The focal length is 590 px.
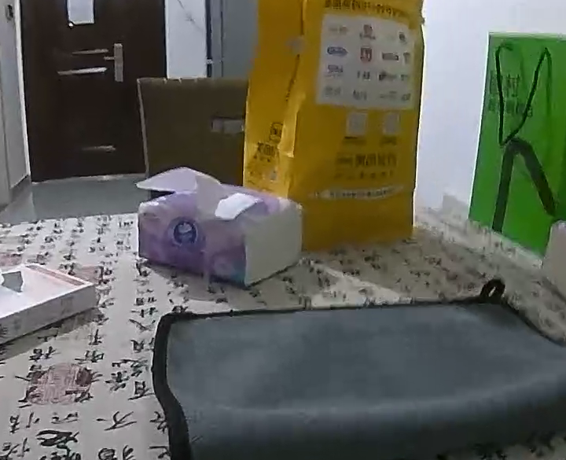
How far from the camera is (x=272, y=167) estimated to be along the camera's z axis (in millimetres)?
656

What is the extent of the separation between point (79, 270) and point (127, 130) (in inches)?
169.28

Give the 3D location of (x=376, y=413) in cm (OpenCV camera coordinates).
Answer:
(5.1, 9.4, 29.4)

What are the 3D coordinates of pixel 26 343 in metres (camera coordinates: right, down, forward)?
(-0.191, 0.080, 0.401)

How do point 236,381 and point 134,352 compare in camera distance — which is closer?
point 236,381

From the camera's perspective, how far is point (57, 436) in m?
0.30

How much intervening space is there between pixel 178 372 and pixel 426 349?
0.17 meters

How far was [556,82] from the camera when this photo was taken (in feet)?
2.11

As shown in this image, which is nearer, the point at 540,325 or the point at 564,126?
the point at 540,325

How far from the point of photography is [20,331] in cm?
41.0

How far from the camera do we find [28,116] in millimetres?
4479

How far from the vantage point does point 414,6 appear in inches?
23.93

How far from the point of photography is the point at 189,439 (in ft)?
0.85

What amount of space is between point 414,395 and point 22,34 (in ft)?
15.98

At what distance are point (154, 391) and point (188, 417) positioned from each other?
0.184 ft

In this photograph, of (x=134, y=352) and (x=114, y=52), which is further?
(x=114, y=52)

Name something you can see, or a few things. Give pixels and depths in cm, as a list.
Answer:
- opened tissue pack [216, 233]: 52.0 cm
- yellow bag [334, 107]: 58.6 cm
- white box [3, 311]: 40.5 cm
- green bag [538, 130]: 68.3 cm
- grey towel [377, 382]: 33.6 cm

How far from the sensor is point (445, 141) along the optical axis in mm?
1805
